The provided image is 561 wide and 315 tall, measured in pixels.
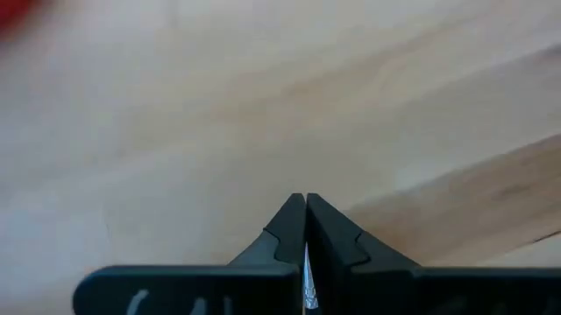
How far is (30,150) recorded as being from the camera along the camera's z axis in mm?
157

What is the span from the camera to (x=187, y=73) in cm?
16.0

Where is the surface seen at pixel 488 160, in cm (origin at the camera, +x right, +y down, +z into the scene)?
(11.0, 0.0, 15.0)

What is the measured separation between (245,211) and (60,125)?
116 millimetres

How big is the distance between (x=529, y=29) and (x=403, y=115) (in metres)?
0.09

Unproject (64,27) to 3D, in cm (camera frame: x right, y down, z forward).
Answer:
(-12.8, -7.8, 16.5)

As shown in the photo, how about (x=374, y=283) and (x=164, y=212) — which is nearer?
(x=374, y=283)

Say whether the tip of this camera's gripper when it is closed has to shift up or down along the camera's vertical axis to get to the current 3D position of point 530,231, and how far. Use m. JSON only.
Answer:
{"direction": "down", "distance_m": 0.018}

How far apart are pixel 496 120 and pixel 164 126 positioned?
18.2 centimetres

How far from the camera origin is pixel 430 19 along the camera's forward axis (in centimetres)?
16.0

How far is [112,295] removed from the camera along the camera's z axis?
35 mm

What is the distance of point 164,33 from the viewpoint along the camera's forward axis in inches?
6.41

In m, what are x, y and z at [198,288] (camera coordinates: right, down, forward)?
(-0.010, 0.016, 0.035)

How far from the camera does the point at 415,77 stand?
0.513 ft

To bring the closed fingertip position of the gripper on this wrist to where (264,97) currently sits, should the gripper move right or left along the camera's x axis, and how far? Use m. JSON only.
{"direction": "left", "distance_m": 0.020}

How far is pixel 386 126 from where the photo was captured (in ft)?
0.50

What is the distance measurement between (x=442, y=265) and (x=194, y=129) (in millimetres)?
149

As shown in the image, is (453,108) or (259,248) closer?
(259,248)

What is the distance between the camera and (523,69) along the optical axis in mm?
155

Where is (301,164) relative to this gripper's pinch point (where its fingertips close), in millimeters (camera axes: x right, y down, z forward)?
(0, -17, 43)

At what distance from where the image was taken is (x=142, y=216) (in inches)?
5.94

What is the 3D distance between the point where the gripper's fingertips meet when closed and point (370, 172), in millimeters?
56

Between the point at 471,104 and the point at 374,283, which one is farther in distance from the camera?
the point at 471,104

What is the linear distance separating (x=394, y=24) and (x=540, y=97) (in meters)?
0.09

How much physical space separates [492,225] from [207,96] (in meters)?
0.17
